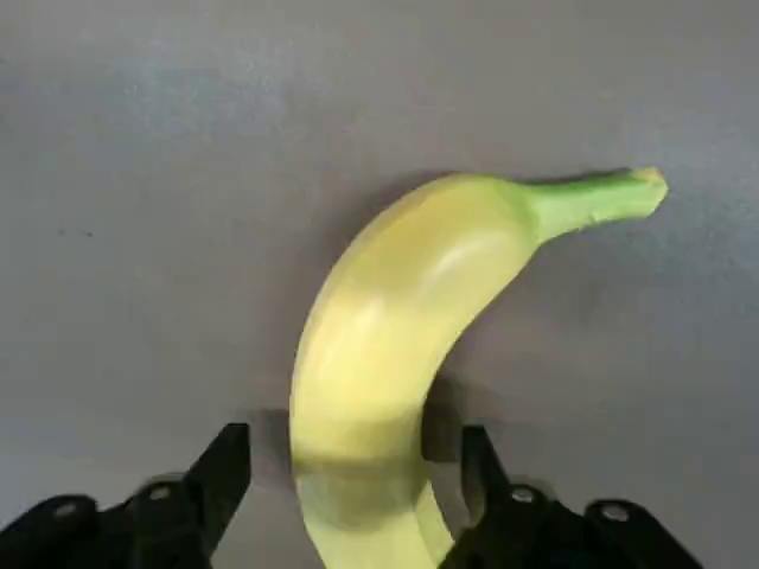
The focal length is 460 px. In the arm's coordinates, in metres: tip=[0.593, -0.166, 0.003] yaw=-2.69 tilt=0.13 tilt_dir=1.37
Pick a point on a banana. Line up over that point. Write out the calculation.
Banana: at (391, 308)
Where the gripper would land: (357, 440)
Offset right in the image ≈ 0.014 m
Offset up in the image ≈ 0.054 m
Image right, in the arm's axes = (cos(yaw), sin(yaw)) = (cos(-2.69), sin(-2.69)) = (-0.900, -0.436)
Image up, in the arm's axes = (-sin(yaw), cos(yaw)) = (0.436, -0.900)
Move = offset right * image right + offset up * image up = 0.014 * (-0.900, -0.436) + 0.054 * (0.436, -0.900) = (0.011, -0.055) m
Target = tip + move = (0.593, -0.166) + (0.011, -0.055) = (0.604, -0.221) m
Distance to move = sqrt(0.011^2 + (-0.055)^2) = 0.056 m
Lined up already (within 0.02 m)? 0.056 >= 0.02, so no
